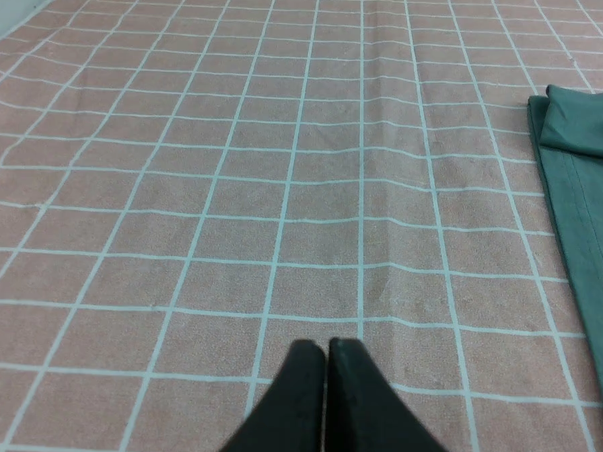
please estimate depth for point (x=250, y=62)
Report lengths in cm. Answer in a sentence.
In camera coordinates, point (x=250, y=62) has a depth of 53.2 centimeters.

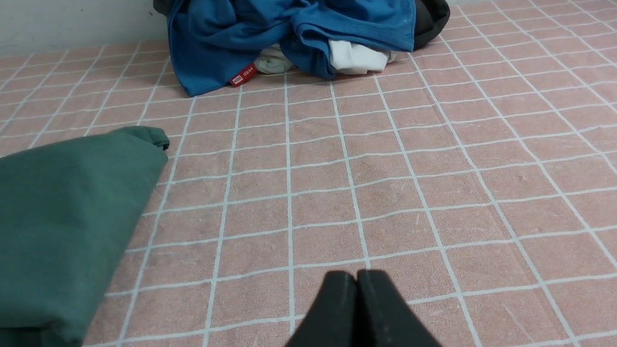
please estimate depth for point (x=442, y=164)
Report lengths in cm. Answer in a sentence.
In camera coordinates, point (x=442, y=164) has a depth of 42.0 centimeters.

